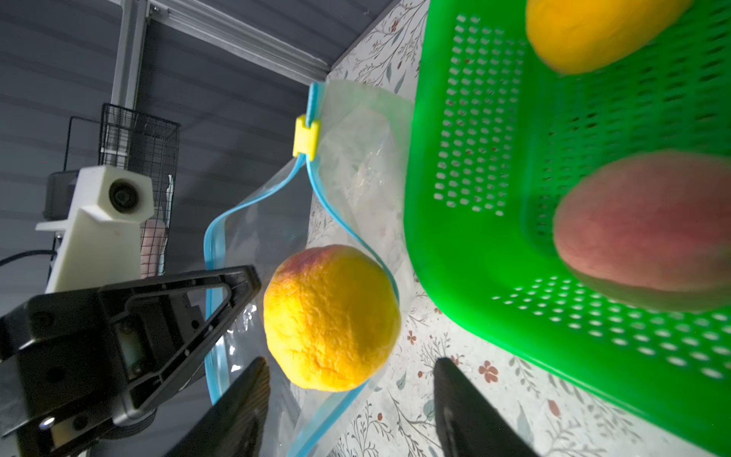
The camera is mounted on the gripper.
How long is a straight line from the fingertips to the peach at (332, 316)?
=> 2.8 centimeters
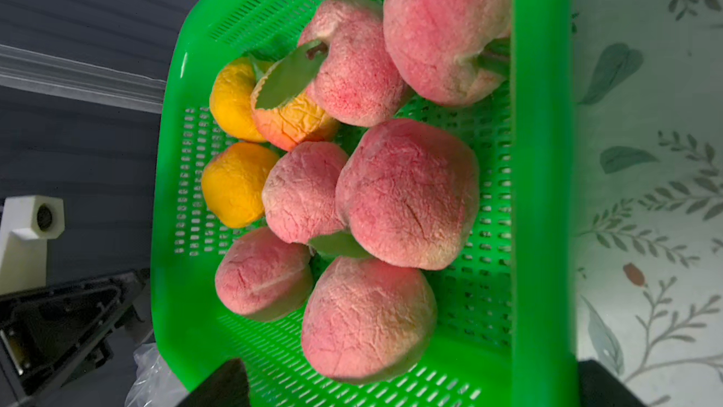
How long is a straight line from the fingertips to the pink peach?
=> 7.1 centimeters
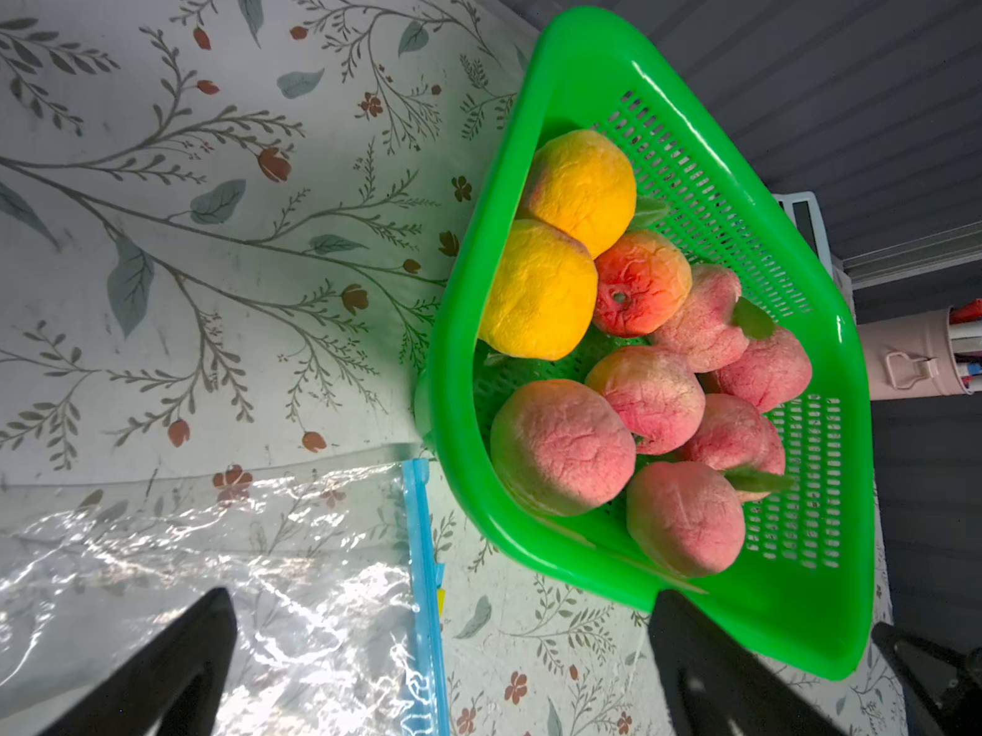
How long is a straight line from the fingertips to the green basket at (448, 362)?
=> 7.2 centimeters
